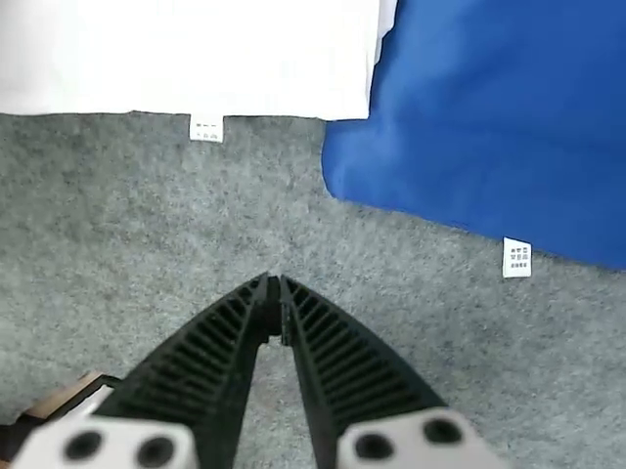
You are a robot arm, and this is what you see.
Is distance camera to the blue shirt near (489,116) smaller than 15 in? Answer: Yes.
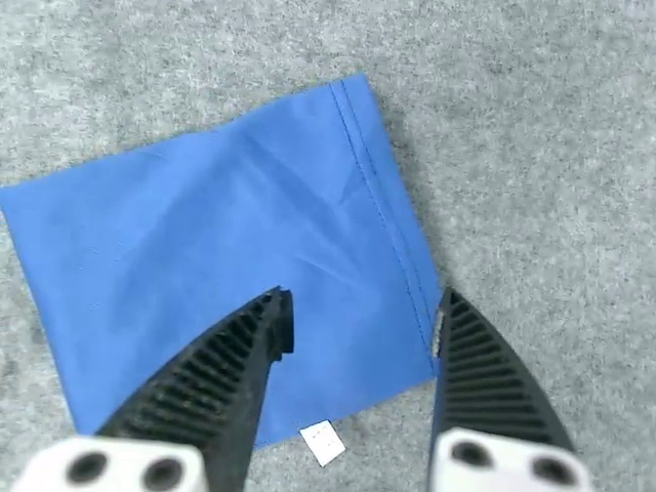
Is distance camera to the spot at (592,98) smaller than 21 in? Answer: Yes.
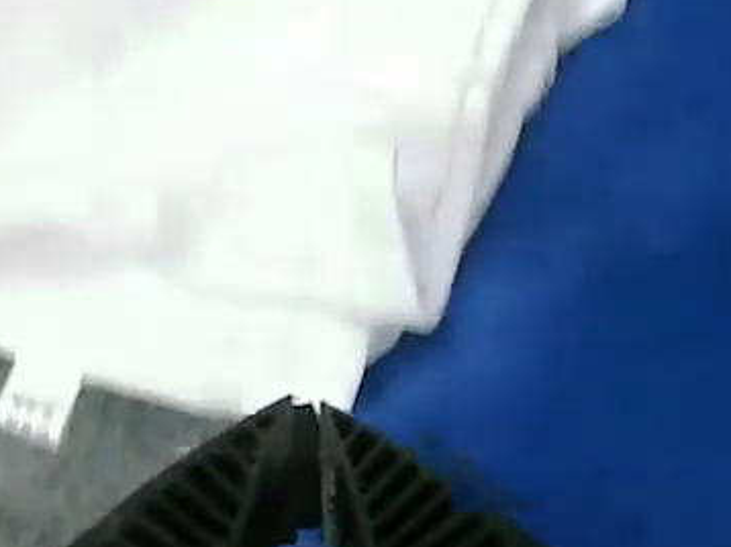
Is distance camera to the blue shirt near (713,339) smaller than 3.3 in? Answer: No.
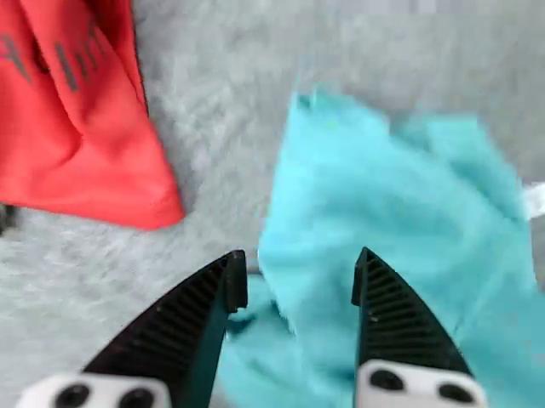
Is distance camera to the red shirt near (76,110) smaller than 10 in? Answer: Yes.
